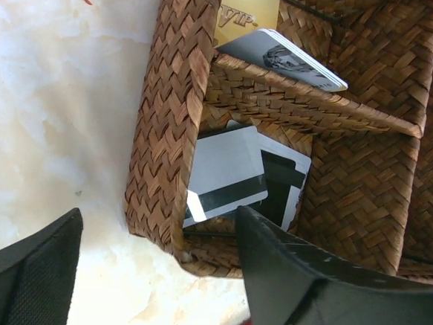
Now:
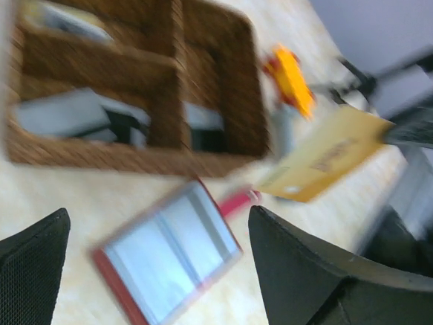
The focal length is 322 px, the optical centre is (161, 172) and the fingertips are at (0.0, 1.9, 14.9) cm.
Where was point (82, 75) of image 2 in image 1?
[252, 108]
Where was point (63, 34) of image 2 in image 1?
[270, 72]
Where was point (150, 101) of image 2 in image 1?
[322, 147]
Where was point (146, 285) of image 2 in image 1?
out of view
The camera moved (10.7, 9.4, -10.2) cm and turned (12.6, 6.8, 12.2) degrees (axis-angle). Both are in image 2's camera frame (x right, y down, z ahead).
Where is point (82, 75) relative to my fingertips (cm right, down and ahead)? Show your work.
Match in image 1: (252, 108)
Lens distortion: small
Corrected for the turn = (252, 108) rotated by (-12.6, -6.8, -12.2) degrees = (203, 167)
Parallax in x = 203 - 82 = 121 px
Pixels from centre = 203 - 161 = 42 px
Depth = (focal length * move right - pixels from centre * move ahead) / parallax = (322 * 10.7 - 42 * (-10.2)) / 121 = (3445.4 - (-428.4)) / 121 = 3873.8 / 121 = 32.0 cm
Right of the camera = (x - centre x) * depth / focal length = (82 - 161) * 32.0 / 322 = -7.9 cm
Down from the camera = (y - centre y) * depth / focal length = (75 - 172) * 32.0 / 322 = -9.6 cm
From the fingertips = (right, down, depth) - fingertips = (-7.9, -9.6, 32.0) - (0.0, 1.9, 14.9) = (-7.9, -11.5, 17.1) cm
Between the fingers? no
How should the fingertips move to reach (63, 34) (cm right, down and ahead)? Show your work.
Match in image 1: (270, 72)
Lens distortion: small
Corrected for the turn = (270, 72) rotated by (-12.6, -6.8, -12.2) degrees = (211, 132)
Parallax in x = 211 - 63 = 148 px
Pixels from centre = 211 - 161 = 50 px
Depth = (focal length * move right - pixels from centre * move ahead) / parallax = (322 * 10.7 - 50 * (-10.2)) / 148 = (3445.4 - (-510)) / 148 = 3955.4 / 148 = 26.7 cm
Right of the camera = (x - centre x) * depth / focal length = (63 - 161) * 26.7 / 322 = -8.1 cm
Down from the camera = (y - centre y) * depth / focal length = (34 - 172) * 26.7 / 322 = -11.4 cm
From the fingertips = (right, down, depth) - fingertips = (-8.1, -11.4, 26.7) - (0.0, 1.9, 14.9) = (-8.1, -13.3, 11.8) cm
Between the fingers? no
